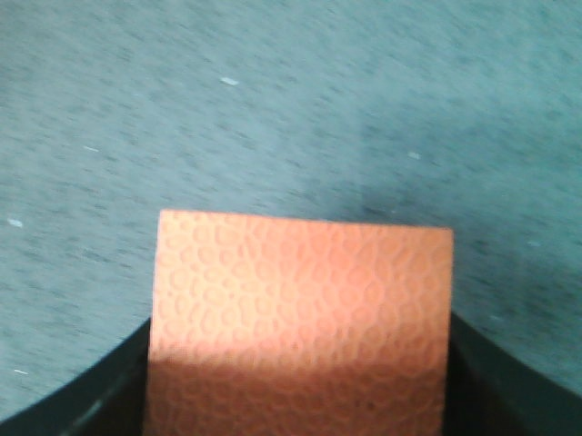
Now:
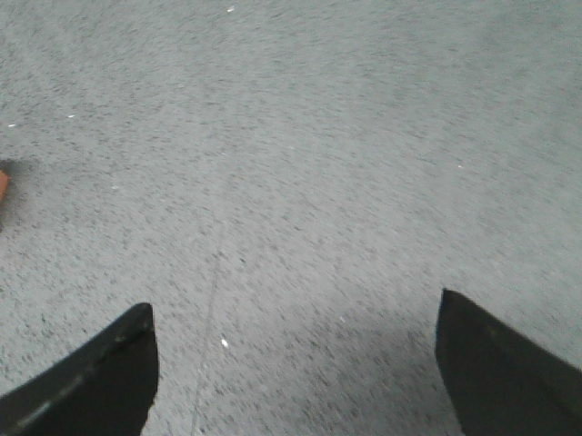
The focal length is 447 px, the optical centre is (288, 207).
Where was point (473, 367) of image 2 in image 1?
on the gripper
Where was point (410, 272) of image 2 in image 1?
out of view
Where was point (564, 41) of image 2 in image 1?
out of view
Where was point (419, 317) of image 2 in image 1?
out of view
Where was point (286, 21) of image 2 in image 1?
out of view
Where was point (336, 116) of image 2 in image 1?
out of view
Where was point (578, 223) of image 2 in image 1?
out of view
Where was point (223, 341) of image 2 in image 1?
out of view
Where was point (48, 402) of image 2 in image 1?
on the gripper
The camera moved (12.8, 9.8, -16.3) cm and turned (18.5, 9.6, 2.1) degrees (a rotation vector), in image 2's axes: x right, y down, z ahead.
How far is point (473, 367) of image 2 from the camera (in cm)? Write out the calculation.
Same point in image 1: it moves with the camera, so can't triangulate
Estimated depth ≈ 9.5 cm
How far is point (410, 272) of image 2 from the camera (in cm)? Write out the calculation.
Same point in image 1: out of view, so can't triangulate
Estimated depth ≈ 33.9 cm
